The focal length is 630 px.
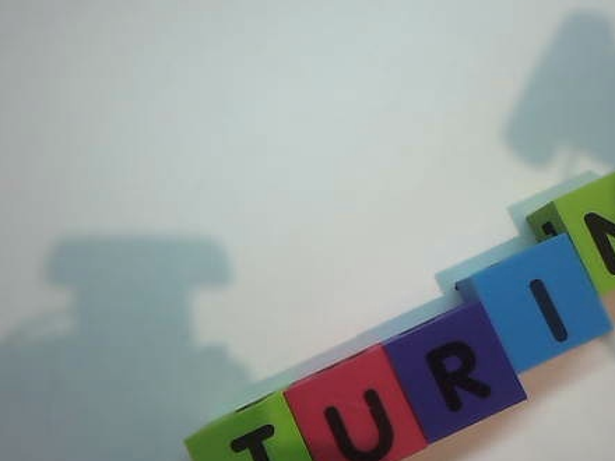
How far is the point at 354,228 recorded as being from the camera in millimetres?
349

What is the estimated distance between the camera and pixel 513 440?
325 millimetres

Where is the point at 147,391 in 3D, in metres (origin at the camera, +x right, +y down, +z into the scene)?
(-0.086, 0.087, 0.348)

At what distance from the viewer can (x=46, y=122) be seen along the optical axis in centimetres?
37.3

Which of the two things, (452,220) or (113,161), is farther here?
(113,161)

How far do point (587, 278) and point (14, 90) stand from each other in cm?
32.1

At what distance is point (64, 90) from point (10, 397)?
0.17 meters

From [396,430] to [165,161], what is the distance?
0.19 m

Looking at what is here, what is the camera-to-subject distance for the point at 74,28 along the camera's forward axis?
37.8 centimetres

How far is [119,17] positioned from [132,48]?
19 mm

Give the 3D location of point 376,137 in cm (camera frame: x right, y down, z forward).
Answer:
(3.9, -5.2, 35.4)

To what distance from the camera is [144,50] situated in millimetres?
373

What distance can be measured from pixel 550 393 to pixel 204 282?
0.645 feet

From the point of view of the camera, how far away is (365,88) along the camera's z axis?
14.09 inches

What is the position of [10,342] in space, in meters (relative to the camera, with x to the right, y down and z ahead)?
(-0.160, 0.062, 0.359)

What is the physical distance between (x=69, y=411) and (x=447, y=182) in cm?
24.0

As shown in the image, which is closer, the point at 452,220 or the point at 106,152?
the point at 452,220

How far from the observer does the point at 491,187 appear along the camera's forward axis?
34.4cm

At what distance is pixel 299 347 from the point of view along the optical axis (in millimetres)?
343

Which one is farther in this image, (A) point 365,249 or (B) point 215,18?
(B) point 215,18

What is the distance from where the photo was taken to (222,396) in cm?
34.4
